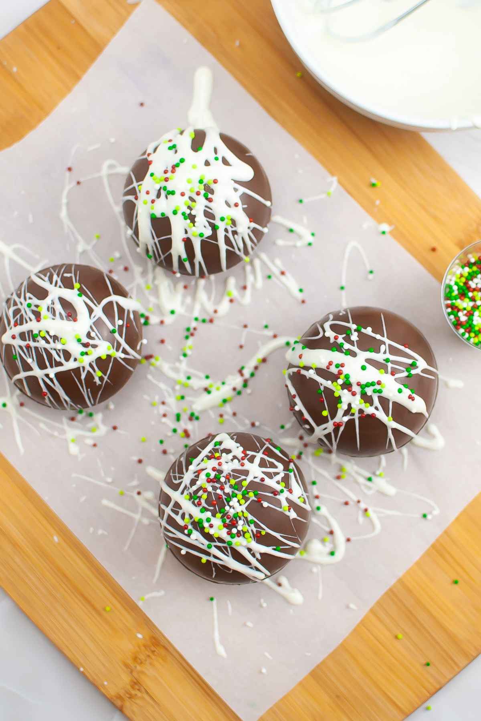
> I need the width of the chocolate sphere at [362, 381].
2.5 in
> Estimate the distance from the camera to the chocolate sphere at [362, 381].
12.3 in
